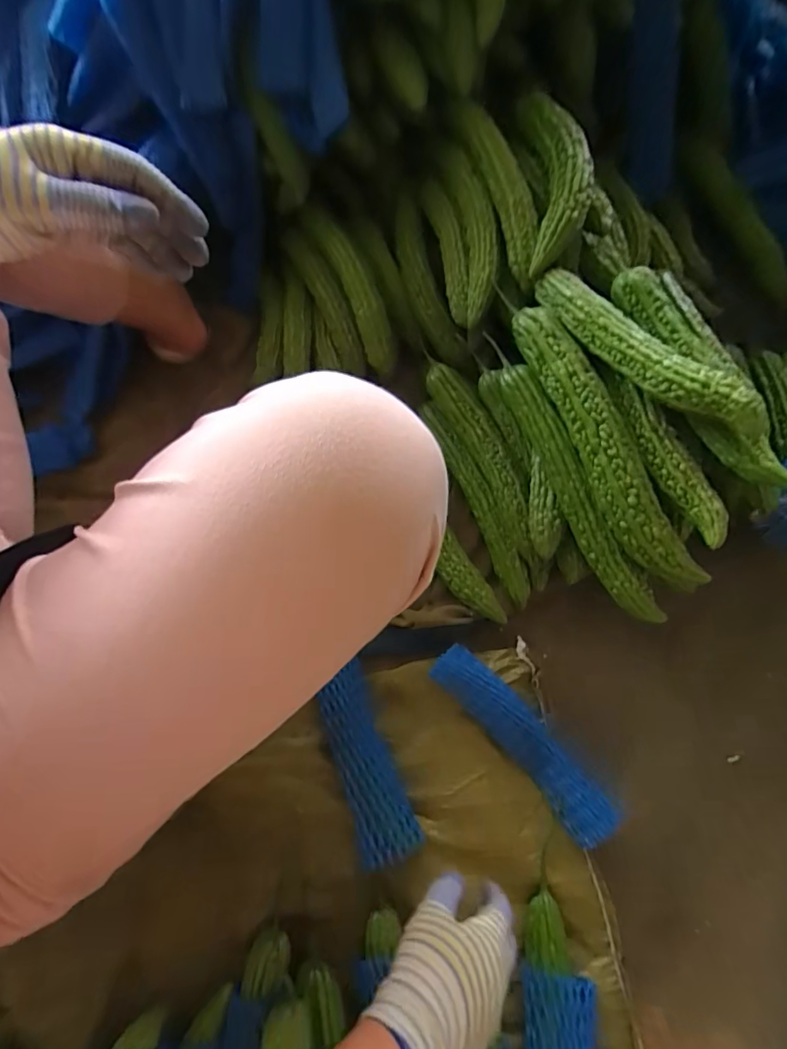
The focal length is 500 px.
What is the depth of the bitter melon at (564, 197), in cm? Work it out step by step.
Edge pixels: (538, 91), (554, 265)
Real size ~ 20.3 cm
Size in the image = sqrt((554 - 538)**2 + (265 - 91)**2) = 175 px
Depth = focal length * real size / size in the image = 500 * 20.3 / 175 = 58.0 cm
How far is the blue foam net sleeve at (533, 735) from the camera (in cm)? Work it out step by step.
Edge pixels: (447, 651), (610, 837)
Real size ~ 27.2 cm
Size in the image = sqrt((610 - 447)**2 + (837 - 651)**2) = 247 px
Depth = focal length * real size / size in the image = 500 * 27.2 / 247 = 55.1 cm
